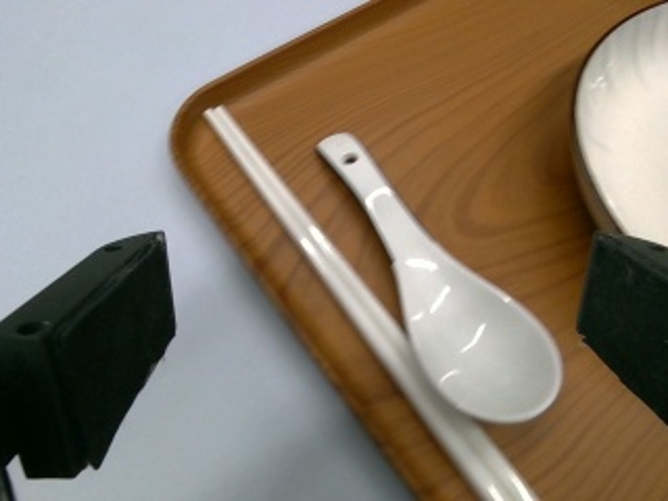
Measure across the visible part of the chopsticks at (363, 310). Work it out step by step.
Physical size ≈ 1.3 cm
Endpoints: (350, 321), (376, 300)
Apparent size = √((376 − 350)² + (321 − 300)²) = 33 px
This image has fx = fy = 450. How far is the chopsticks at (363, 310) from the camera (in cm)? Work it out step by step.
Distance = focal length × physical size ÷ apparent size = 450 × 1.3 ÷ 33 = 17.7 cm
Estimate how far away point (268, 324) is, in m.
0.172
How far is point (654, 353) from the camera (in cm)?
7.7
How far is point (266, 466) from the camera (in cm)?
15.2
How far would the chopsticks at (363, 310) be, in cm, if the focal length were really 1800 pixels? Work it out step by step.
Distance = focal length × physical size ÷ apparent size = 1800 × 1.3 ÷ 33 = 70.9 cm
